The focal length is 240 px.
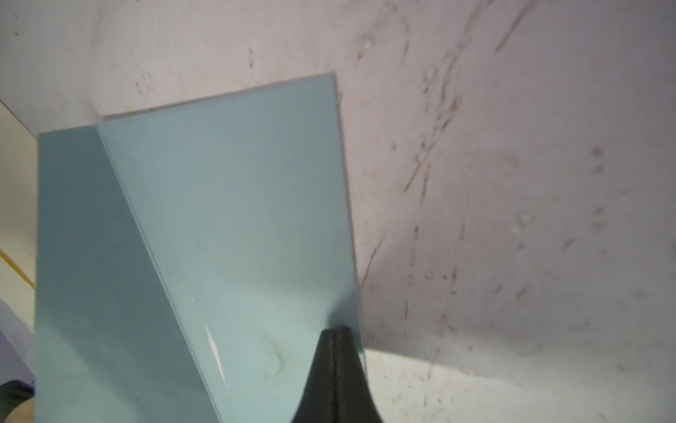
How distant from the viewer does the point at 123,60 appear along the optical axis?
0.09 m

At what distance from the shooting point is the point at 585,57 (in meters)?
0.05

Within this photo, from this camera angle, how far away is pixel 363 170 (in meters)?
0.07

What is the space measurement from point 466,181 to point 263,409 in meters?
0.16

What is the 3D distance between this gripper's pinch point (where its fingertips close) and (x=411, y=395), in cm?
3.8

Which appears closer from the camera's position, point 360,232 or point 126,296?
point 360,232

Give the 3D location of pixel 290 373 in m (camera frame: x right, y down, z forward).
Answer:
(-0.021, 0.076, 0.116)

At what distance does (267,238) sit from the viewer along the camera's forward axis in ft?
0.30

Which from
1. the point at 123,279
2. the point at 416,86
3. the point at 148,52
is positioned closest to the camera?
the point at 416,86

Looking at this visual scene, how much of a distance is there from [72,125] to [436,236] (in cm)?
16.7

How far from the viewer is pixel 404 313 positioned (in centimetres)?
8.4

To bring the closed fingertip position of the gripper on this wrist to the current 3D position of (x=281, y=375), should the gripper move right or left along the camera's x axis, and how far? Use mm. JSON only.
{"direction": "left", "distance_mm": 27}

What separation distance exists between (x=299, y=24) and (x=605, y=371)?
12.3 centimetres

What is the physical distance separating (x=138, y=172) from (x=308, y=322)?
0.09m

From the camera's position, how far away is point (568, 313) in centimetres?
6.4

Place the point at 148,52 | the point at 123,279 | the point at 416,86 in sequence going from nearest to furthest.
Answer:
the point at 416,86, the point at 148,52, the point at 123,279

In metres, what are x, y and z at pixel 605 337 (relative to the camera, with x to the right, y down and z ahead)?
(0.072, 0.033, 0.063)

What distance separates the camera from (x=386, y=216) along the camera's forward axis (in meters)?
0.07

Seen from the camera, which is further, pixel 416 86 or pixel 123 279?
pixel 123 279

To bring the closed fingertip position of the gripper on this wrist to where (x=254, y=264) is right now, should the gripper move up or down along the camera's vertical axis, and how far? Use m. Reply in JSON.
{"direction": "up", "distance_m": 0.028}

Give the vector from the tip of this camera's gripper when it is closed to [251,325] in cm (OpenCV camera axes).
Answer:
(-4.0, 0.2, 1.7)

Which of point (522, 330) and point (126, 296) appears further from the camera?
point (126, 296)

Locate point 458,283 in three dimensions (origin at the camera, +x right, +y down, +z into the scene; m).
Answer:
(0.038, 0.022, 0.072)

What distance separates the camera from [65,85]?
0.345 feet

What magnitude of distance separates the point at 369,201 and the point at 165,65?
0.273 ft

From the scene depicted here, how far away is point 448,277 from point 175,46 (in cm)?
11.2

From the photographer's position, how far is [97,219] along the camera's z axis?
100mm
